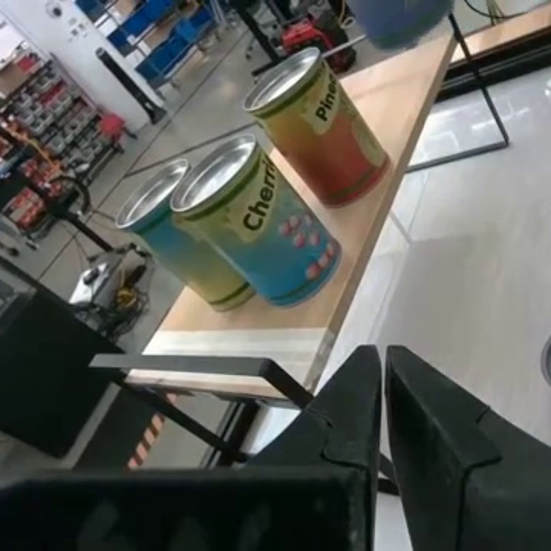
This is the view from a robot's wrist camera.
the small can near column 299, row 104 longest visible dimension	0.109 m
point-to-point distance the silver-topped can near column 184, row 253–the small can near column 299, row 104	0.128 m
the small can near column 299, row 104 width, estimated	0.061 m
